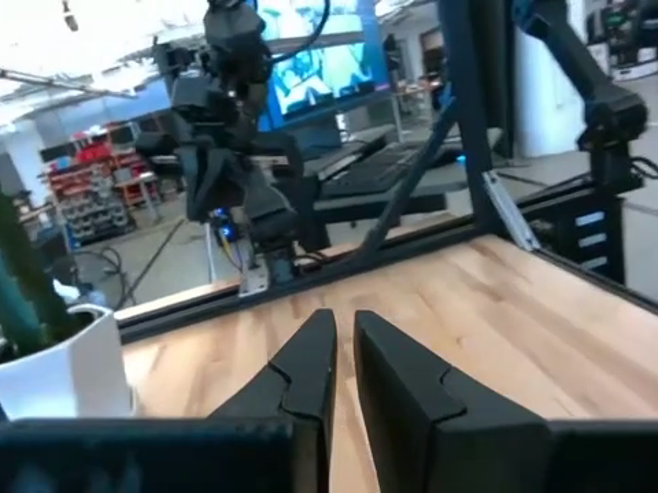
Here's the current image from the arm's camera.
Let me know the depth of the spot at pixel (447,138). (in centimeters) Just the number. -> 73.3
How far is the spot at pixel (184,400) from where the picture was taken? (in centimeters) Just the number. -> 52.7
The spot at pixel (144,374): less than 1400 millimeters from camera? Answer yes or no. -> Yes.
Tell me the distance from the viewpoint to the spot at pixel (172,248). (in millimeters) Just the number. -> 4818
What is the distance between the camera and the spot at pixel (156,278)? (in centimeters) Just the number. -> 394.5
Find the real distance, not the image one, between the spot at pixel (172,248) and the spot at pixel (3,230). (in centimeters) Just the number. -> 464.0
